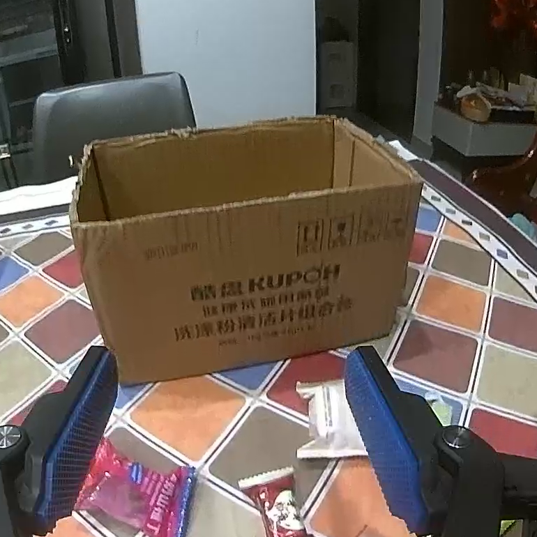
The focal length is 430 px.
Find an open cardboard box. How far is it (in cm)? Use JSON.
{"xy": [243, 243], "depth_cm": 26.3}
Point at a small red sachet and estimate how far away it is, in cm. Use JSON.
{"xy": [283, 517], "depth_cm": 20.9}
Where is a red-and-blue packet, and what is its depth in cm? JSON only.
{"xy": [142, 494], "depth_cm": 21.8}
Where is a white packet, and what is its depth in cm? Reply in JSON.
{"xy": [330, 421], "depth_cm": 25.8}
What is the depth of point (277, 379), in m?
0.321
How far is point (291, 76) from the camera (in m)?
1.394
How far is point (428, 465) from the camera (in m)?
0.069
